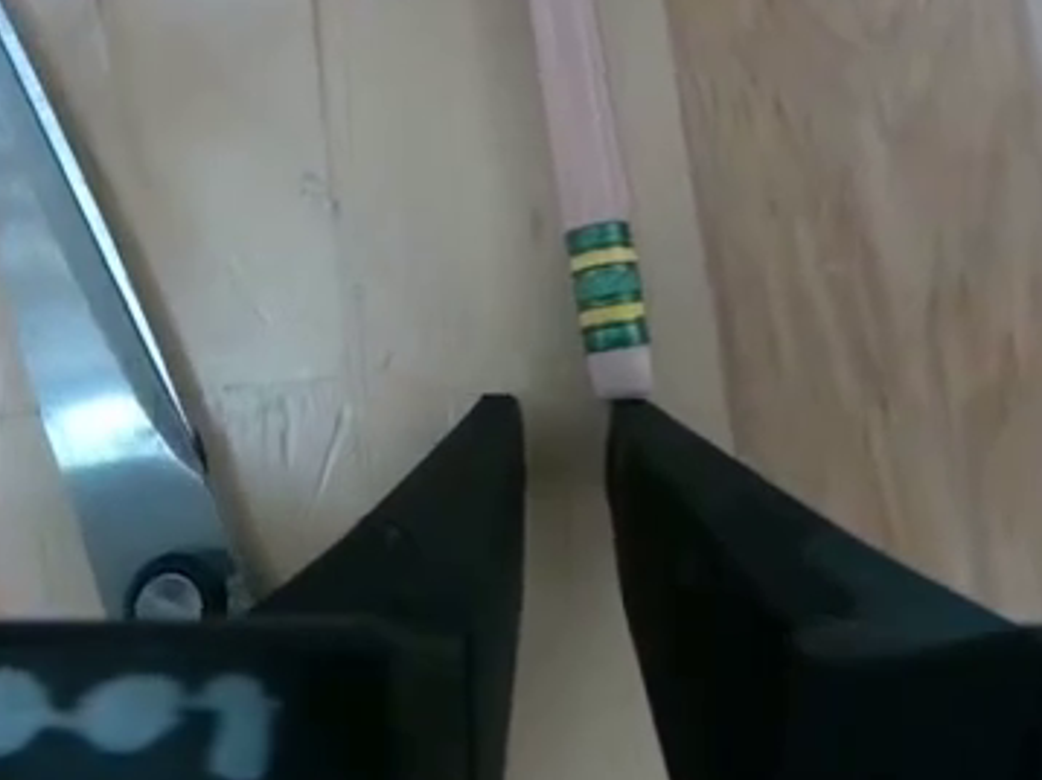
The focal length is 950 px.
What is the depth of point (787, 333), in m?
0.108
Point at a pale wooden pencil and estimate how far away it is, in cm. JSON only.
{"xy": [583, 144], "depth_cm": 10.9}
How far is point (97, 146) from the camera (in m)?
0.108
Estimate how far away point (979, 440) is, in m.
0.107
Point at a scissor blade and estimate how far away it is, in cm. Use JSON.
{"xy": [123, 443], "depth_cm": 10.1}
